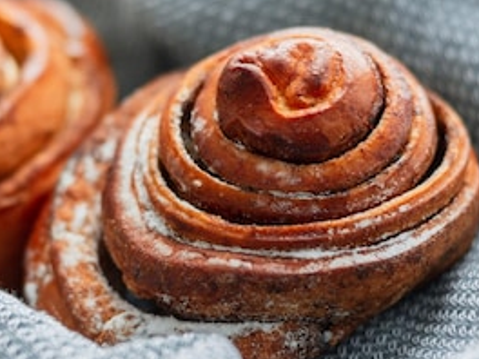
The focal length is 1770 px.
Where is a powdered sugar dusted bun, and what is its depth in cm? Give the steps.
Pixel: (258, 202)
Opposite edges: (29, 267), (469, 140)
Size in the image = √((469 - 29)² + (267 - 140)²) = 458 px
True size ≈ 10.0 cm
Depth = focal length · true size / size in the image = 1770 · 10.0 / 458 = 38.6 cm
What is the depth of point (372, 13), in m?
0.447
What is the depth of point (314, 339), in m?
0.387
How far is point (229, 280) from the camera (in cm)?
37.9
